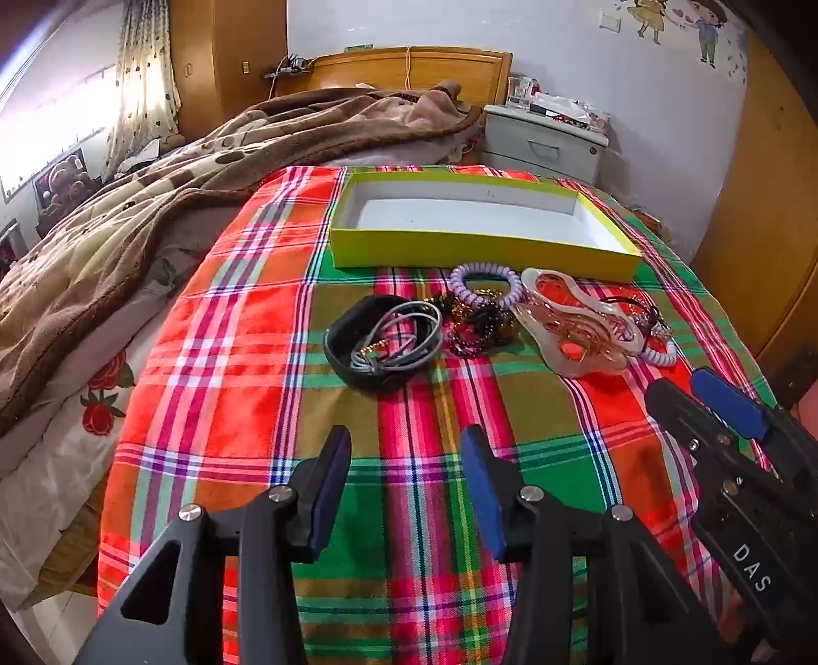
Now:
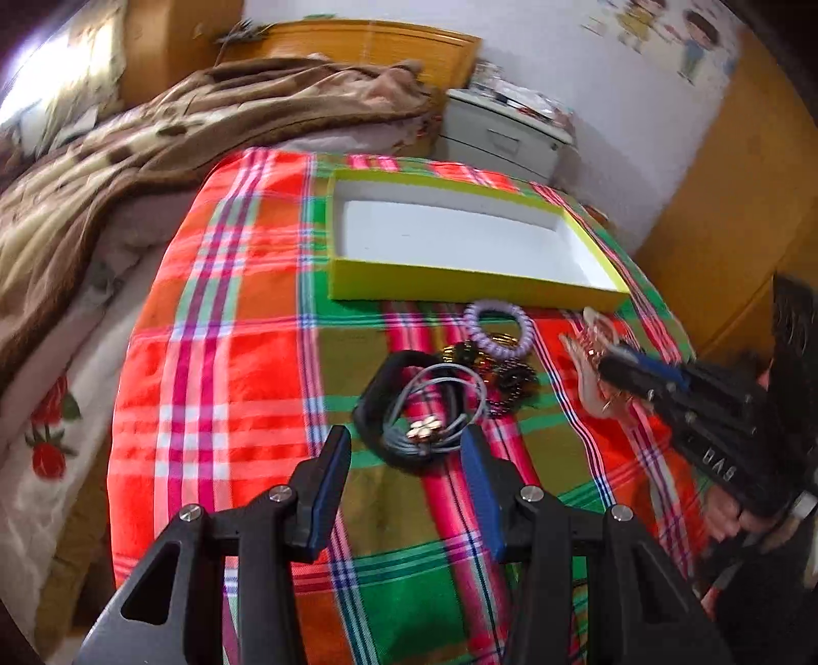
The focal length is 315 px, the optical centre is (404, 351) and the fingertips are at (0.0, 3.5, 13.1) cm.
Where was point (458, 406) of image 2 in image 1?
[420, 338]
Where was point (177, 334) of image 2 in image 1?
[210, 293]
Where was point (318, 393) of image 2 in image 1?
[305, 329]
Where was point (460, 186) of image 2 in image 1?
[474, 179]
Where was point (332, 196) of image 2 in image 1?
[350, 194]
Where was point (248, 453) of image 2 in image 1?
[239, 370]
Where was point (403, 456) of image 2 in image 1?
[359, 374]
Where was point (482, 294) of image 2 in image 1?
[474, 258]
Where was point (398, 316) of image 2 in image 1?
[389, 277]
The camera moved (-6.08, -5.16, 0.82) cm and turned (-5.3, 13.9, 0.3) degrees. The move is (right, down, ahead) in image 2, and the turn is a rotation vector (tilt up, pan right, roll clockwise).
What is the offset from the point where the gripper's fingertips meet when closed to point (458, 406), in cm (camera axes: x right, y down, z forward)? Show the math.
Same point in image 1: (420, 338)
Lens distortion: small
Without the rotation = (420, 338) rotated by (5.3, -13.9, -0.3) degrees = (342, 308)
Shift in x = 342 − 458 = -116 px
Pixels from centre = 342 − 404 = -62 px
Depth = (focal length × move right − pixels from centre × move ahead) / shift = (315 × (-6.08) − (-62) × 0.82) / (-116) = (-1915.2 − (-50.84)) / (-116) = -1864.36 / (-116) = 16.1 cm
Right of the camera = (x − centre x) × depth / focal length = (458 − 404) × 16.1 / 315 = 2.8 cm
Down from the camera = (y − centre y) × depth / focal length = (406 − 351) × 16.1 / 315 = 2.8 cm
From the fingertips = (right, down, depth) − fingertips = (2.8, 2.8, 16.1) − (0.0, 3.5, 13.1) = (2.8, -0.7, 3.0) cm
Between the fingers? no
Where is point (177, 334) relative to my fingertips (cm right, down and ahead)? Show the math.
Same point in image 1: (210, 293)
Lens distortion: significant, but it mostly cancels in the depth
Without the rotation = (210, 293) rotated by (5.3, -13.9, -0.3) degrees = (75, 247)
Shift in x = 75 − 177 = -102 px
Pixels from centre = 75 − 404 = -329 px
Depth = (focal length × move right − pixels from centre × move ahead) / shift = (315 × (-6.08) − (-329) × 0.82) / (-102) = (-1915.2 − (-269.78)) / (-102) = -1645.42 / (-102) = 16.1 cm
Right of the camera ≈ -14.3 cm
Down from the camera ≈ -1.1 cm
From the fingertips = (right, down, depth) − fingertips = (-14.3, -1.1, 16.1) − (0.0, 3.5, 13.1) = (-14.3, -4.6, 3.0) cm
Between the fingers? no
